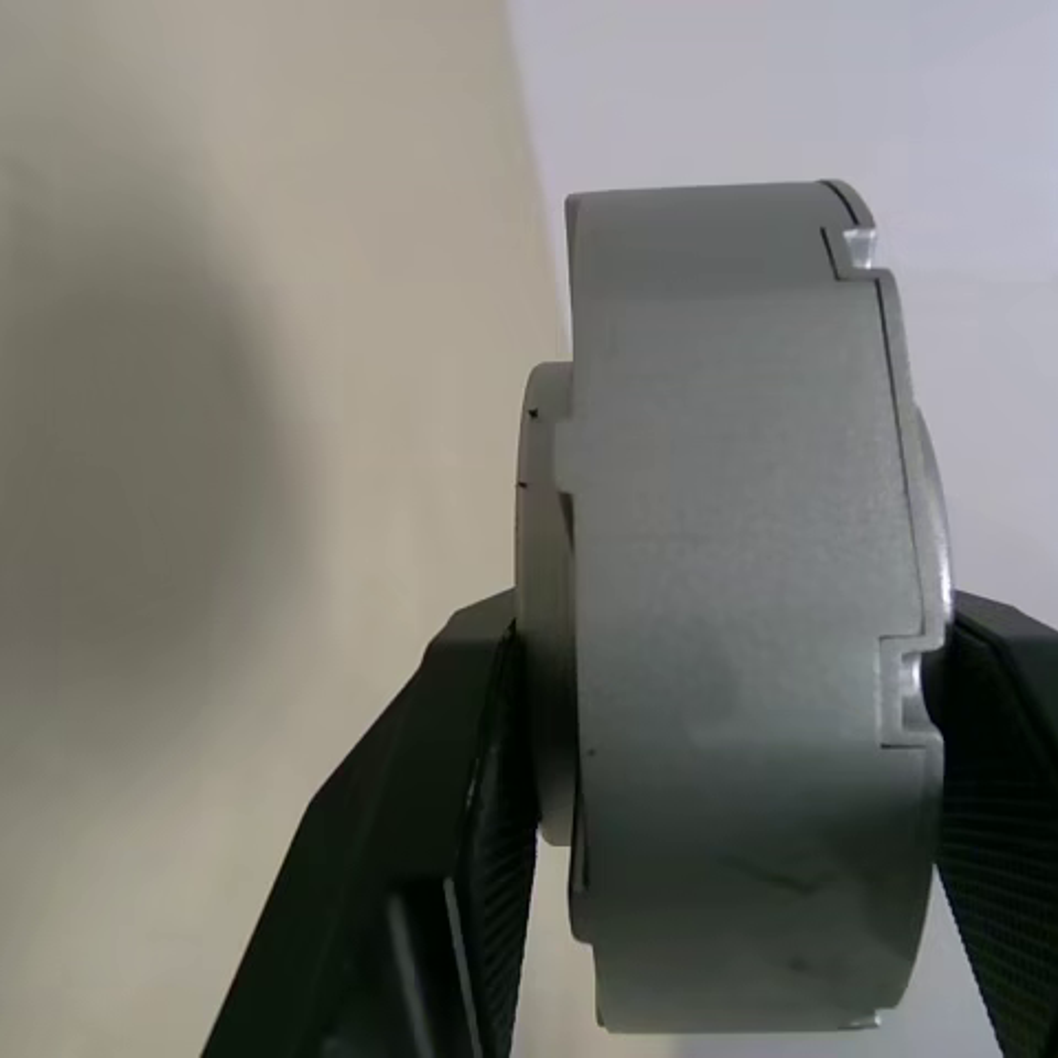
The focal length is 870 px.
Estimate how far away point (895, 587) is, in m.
0.073
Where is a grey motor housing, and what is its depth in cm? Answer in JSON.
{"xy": [737, 549], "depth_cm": 7.3}
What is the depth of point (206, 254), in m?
0.194
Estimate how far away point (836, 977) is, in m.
0.081
